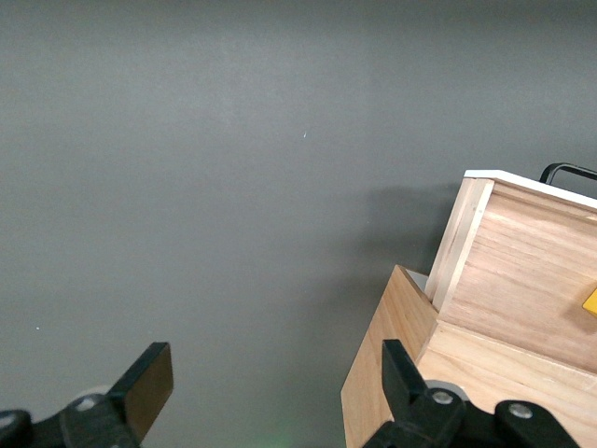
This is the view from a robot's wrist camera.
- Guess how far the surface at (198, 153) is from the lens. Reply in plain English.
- The surface at (198, 153) appears at a camera distance of 56.7 centimetres.
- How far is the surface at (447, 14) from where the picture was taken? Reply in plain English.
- The surface at (447, 14) has a depth from the camera of 51.0 centimetres.
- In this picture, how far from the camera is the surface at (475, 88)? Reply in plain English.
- From the viewpoint of this photo, the surface at (475, 88) is 53.0 centimetres away.
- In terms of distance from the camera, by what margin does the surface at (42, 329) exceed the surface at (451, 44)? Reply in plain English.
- The camera's distance to the surface at (42, 329) is greater than its distance to the surface at (451, 44) by 12.9 centimetres.
